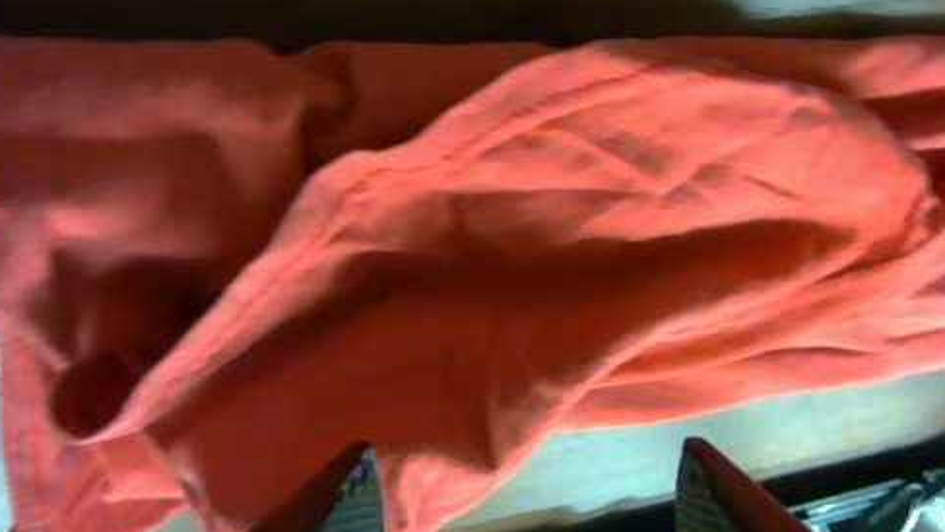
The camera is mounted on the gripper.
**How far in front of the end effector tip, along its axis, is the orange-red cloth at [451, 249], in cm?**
7.1 cm

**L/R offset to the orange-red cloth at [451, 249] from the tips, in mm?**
Left by 20 mm

